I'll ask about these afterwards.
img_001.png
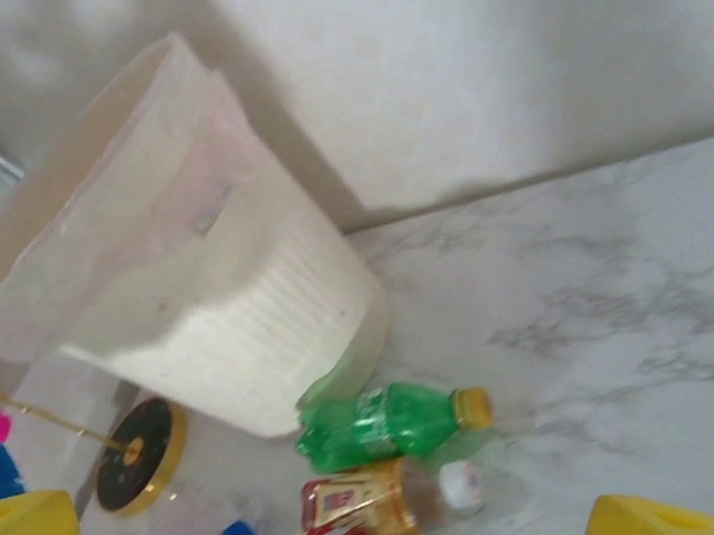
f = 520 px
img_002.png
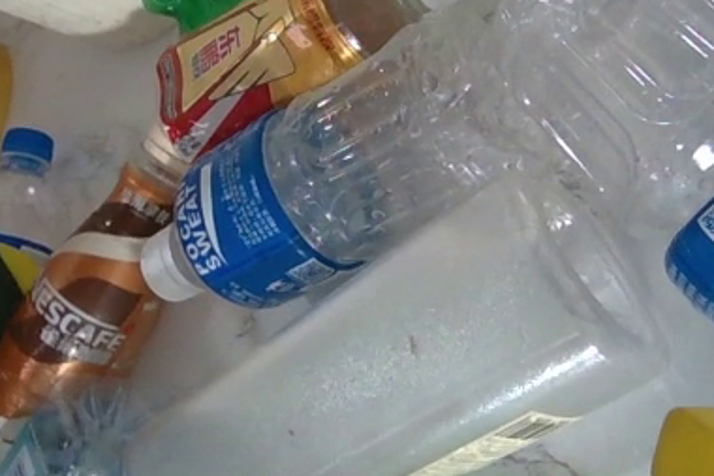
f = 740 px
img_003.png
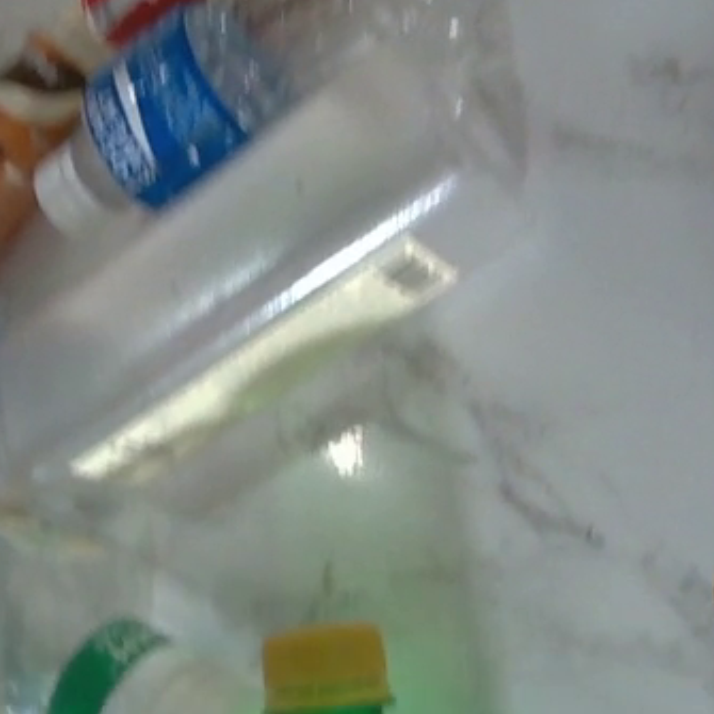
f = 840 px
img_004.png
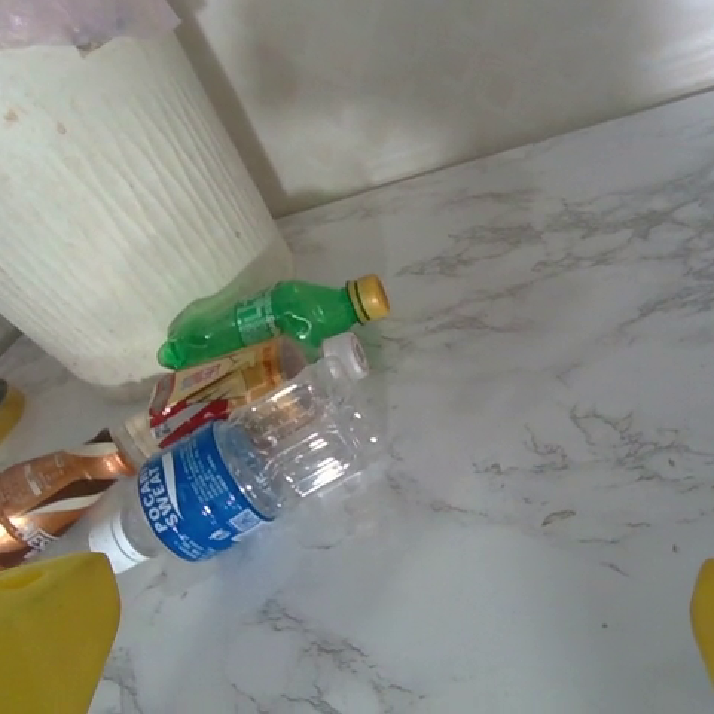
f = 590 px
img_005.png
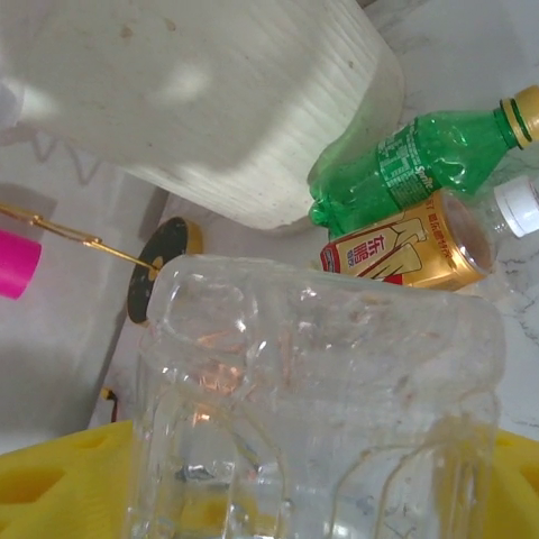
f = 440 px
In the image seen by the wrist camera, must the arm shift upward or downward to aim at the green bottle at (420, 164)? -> Up
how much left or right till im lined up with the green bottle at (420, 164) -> Right by 8 cm
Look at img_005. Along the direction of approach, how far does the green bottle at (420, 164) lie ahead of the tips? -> 20 cm
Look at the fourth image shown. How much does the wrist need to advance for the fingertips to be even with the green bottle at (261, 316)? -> 29 cm
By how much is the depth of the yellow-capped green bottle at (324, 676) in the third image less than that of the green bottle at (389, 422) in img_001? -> 19 cm
